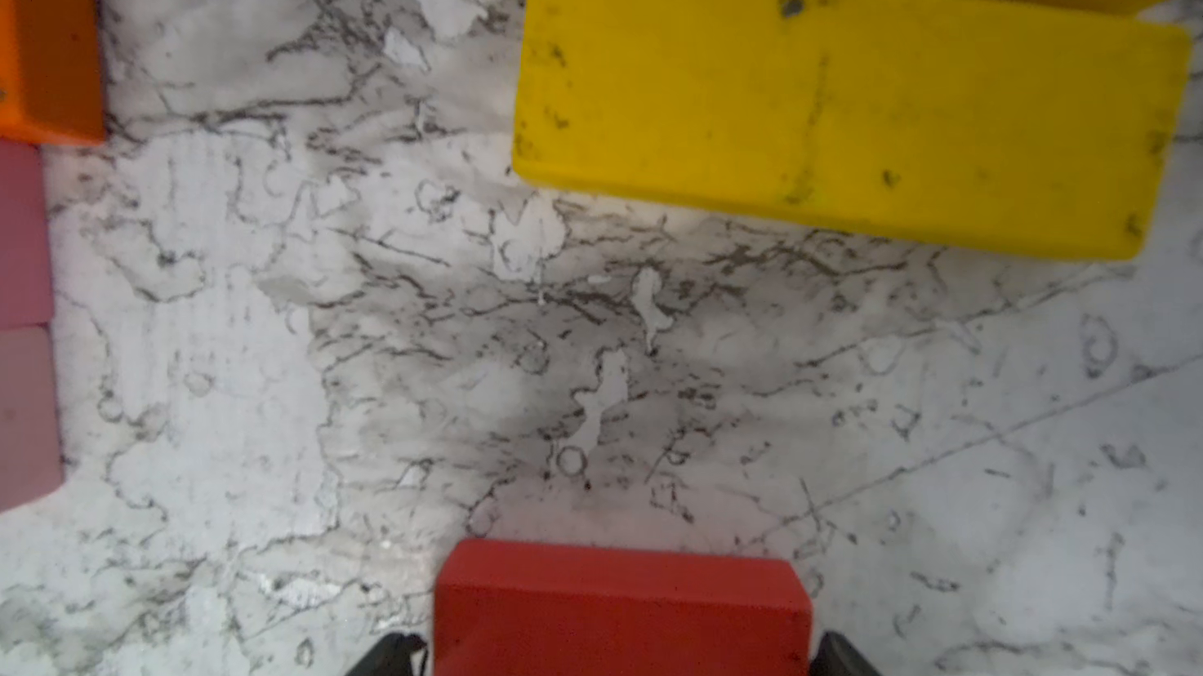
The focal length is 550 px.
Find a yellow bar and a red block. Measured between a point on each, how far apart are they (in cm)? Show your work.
Yellow bar: pixel (801, 97), depth ≈ 7.7 cm
Red block: pixel (632, 658), depth ≈ 8.9 cm
Difference across the image ≈ 8.3 cm
Depth difference = 8.9 - 7.7 = 1.2 cm
Straight-line distance = √(difference across the image² + depth difference²) = √(8.3² + 1.2²) = 8.4 cm
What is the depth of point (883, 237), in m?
0.094
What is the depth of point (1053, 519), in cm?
9.8
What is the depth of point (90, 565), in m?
0.107
